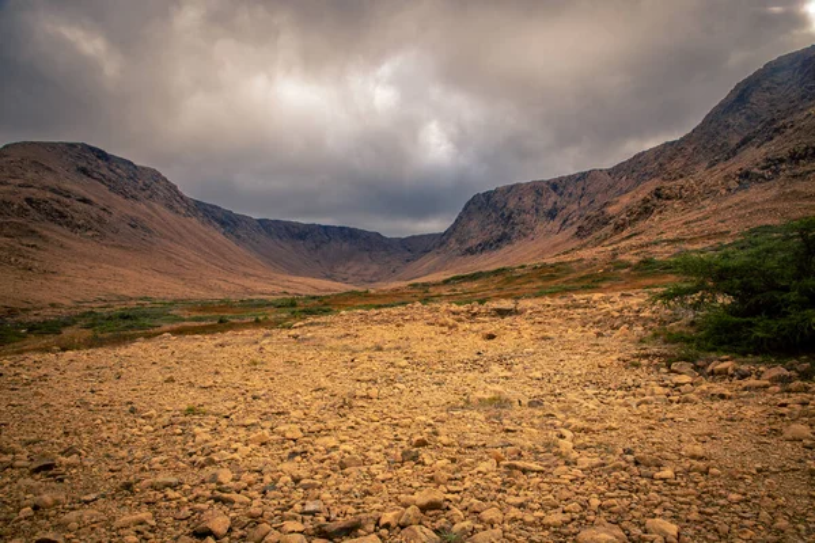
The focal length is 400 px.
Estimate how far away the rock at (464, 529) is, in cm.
335.5
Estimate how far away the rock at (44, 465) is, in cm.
471.1
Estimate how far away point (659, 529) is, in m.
3.10
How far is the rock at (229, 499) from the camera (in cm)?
394.9
